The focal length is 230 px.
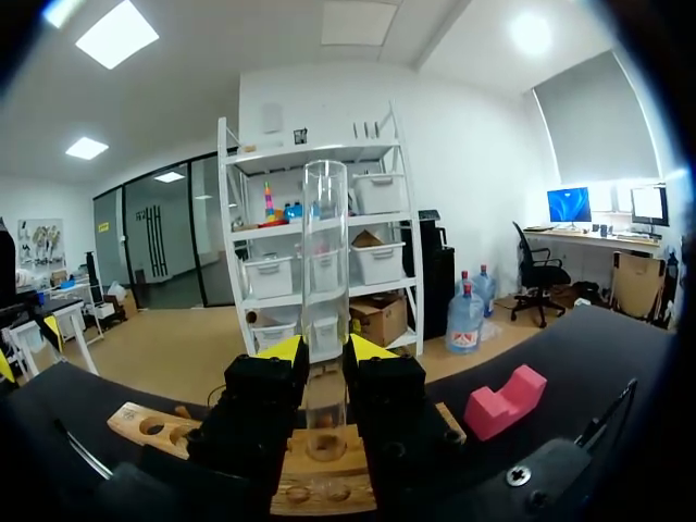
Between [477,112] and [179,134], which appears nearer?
[477,112]

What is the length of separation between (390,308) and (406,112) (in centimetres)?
166.9

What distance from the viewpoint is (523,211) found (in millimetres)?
1871

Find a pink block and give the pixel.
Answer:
(506, 406)

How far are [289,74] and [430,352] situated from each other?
2.581 meters

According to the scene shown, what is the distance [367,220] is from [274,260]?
57.4 centimetres

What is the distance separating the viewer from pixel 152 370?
1.322 m

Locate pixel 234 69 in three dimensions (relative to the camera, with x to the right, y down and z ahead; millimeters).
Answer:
(-961, -1795, 1535)

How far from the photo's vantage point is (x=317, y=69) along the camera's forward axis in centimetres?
159.6

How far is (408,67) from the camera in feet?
5.297

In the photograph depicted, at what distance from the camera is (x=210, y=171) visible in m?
2.804

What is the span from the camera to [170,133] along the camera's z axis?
2.398 meters

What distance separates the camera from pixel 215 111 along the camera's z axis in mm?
2264

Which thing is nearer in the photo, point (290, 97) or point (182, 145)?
point (290, 97)

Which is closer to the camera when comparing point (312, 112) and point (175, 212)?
point (312, 112)

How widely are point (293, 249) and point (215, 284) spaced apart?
196.3 cm

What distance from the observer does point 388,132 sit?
170.3 cm

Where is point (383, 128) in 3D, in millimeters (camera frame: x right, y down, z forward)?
(421, -1051, 1703)
